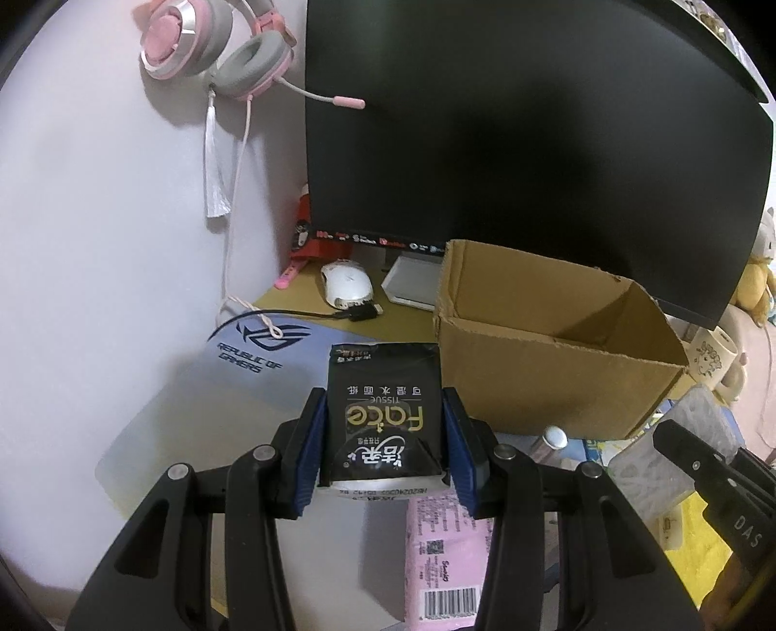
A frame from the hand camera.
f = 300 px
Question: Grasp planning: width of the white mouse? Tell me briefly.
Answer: Probably around 60 mm.

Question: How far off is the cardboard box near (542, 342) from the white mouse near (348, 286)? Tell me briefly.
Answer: Roughly 267 mm.

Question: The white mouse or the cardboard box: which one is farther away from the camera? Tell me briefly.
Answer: I think the white mouse.

